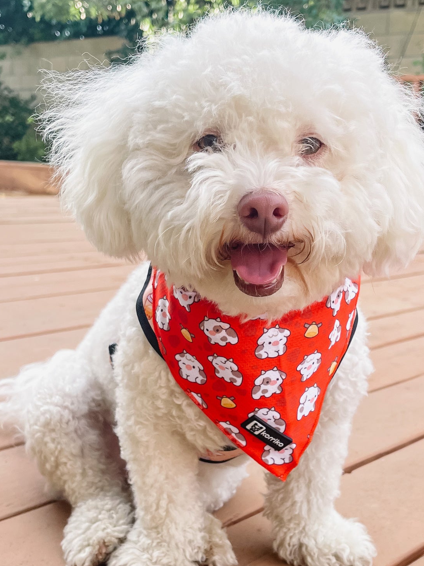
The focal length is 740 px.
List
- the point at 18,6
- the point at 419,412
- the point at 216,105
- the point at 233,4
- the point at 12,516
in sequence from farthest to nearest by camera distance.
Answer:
1. the point at 18,6
2. the point at 233,4
3. the point at 419,412
4. the point at 12,516
5. the point at 216,105

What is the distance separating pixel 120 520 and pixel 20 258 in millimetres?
2249

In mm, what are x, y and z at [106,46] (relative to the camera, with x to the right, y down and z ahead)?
(-1242, -2770, 8696)

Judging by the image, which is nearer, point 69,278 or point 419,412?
point 419,412

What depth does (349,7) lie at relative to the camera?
751 cm

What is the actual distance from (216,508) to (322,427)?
0.95ft

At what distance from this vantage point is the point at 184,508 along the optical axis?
117cm

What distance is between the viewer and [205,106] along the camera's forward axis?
1.01m

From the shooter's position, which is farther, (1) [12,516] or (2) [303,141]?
(1) [12,516]

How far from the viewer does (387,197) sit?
3.54ft

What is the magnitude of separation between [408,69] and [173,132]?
6602 millimetres

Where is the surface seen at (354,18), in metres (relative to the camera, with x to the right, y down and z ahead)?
(1.39, -2.58, 7.14)

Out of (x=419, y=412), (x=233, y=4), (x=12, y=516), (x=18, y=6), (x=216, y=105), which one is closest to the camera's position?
(x=216, y=105)

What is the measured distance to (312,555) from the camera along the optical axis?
1153 millimetres

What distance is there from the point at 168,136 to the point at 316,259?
274mm

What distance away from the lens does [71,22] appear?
29.7 ft

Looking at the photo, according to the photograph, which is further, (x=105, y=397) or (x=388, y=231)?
(x=105, y=397)

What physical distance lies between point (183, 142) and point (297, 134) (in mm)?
160

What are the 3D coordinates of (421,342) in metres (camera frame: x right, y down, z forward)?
(0.65, 0.18, 2.25)

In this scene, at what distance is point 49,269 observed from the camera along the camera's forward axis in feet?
10.2

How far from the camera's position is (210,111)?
1.01m

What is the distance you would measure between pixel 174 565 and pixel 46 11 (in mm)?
8264

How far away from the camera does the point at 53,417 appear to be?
132cm
